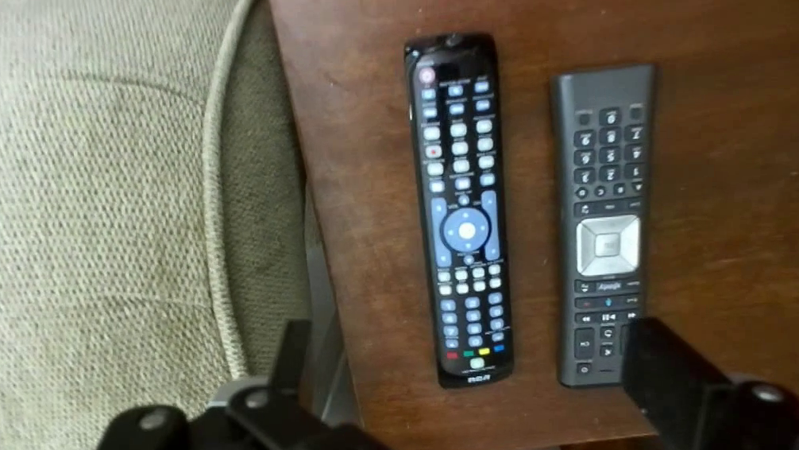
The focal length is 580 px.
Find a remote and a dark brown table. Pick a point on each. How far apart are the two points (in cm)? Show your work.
Remote: pixel (464, 213), depth ~ 32.6 cm
Dark brown table: pixel (747, 236), depth ~ 34.3 cm
Offset across the image ~ 17.0 cm
Depth offset = 34.3 - 32.6 = 1.7 cm
Distance = sqrt(offset across the image**2 + depth offset**2) = sqrt(17.0**2 + 1.7**2) = 17.1 cm
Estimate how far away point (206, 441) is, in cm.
11.1
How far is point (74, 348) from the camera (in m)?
0.26
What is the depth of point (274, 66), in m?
0.35
